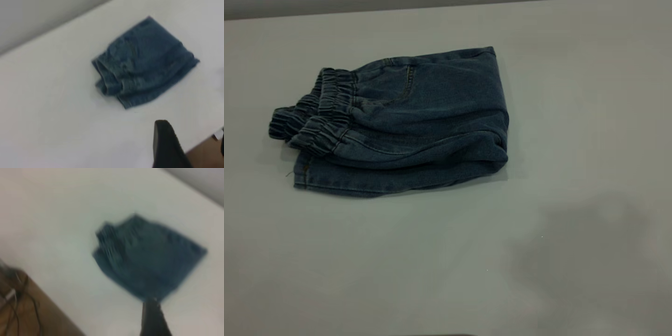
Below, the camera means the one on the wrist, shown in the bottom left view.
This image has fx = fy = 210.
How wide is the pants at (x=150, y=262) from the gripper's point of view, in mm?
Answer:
Somewhere near 284 mm.
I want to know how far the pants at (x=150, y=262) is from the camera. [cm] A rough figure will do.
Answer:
Its depth is about 61 cm.
